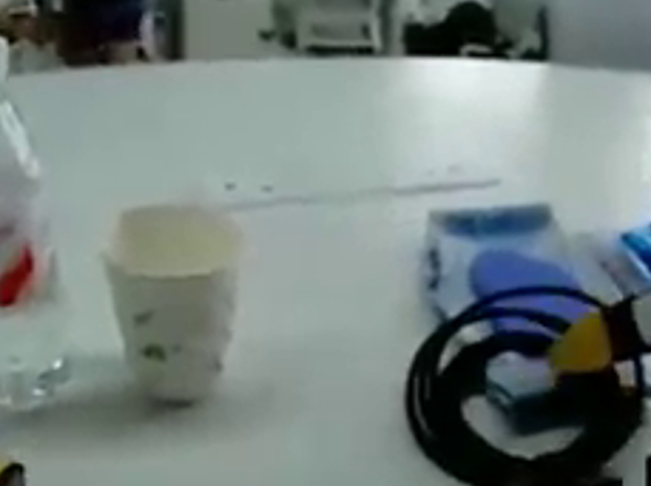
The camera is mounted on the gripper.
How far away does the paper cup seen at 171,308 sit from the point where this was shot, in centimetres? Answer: 25.2 centimetres
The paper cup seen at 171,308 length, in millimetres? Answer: 100 millimetres
